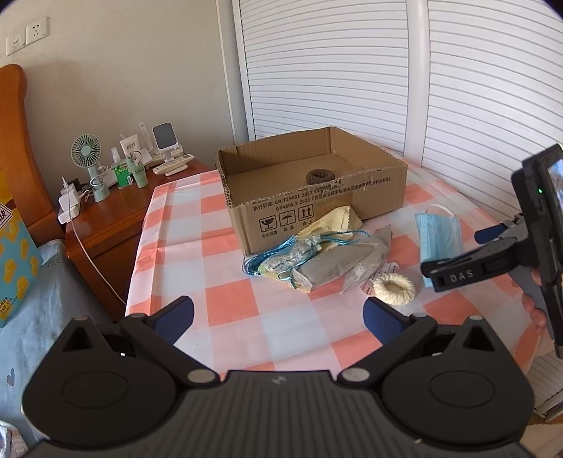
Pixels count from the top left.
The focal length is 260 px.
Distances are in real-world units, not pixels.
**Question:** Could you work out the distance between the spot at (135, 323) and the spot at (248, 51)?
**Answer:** 1.090 meters

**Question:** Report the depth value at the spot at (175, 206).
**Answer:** 0.458 meters

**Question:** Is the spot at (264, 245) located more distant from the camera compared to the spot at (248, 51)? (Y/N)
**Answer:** N

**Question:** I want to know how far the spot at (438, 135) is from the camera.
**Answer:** 0.470 meters

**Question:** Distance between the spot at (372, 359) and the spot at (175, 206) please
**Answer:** 0.458 meters

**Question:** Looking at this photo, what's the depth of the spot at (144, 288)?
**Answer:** 0.301 meters

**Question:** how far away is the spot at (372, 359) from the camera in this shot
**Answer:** 0.066 meters

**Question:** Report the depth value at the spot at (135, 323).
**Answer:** 0.083 meters

